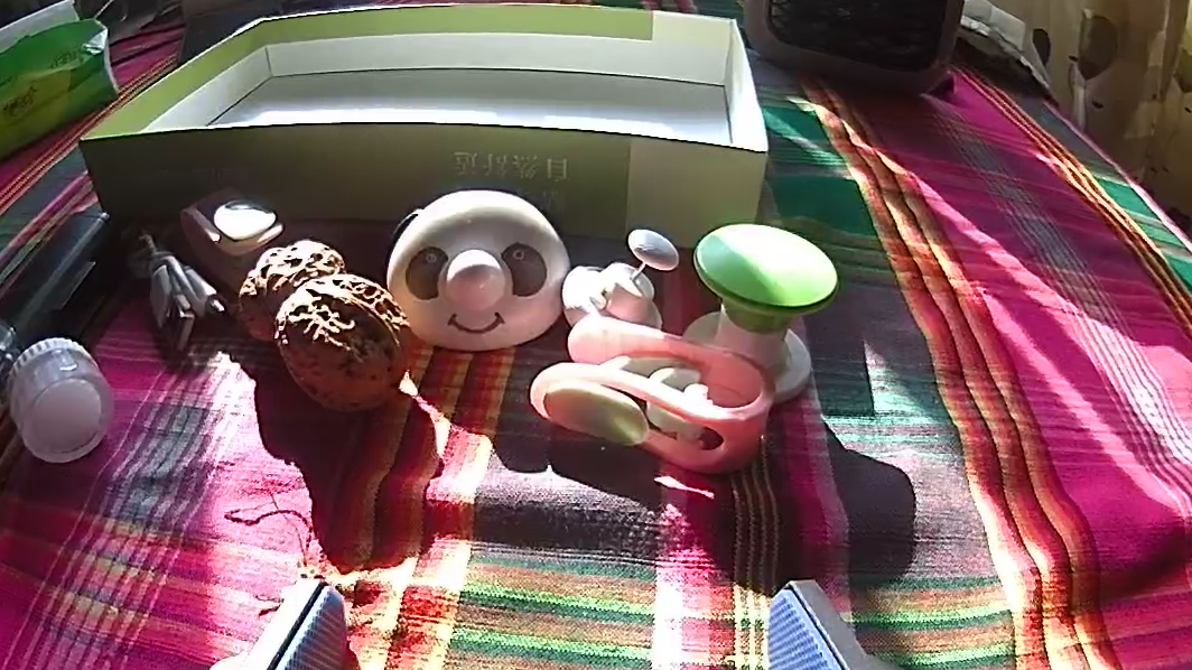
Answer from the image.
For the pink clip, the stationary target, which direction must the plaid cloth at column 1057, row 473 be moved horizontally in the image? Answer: Left.
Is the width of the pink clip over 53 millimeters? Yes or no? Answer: No.
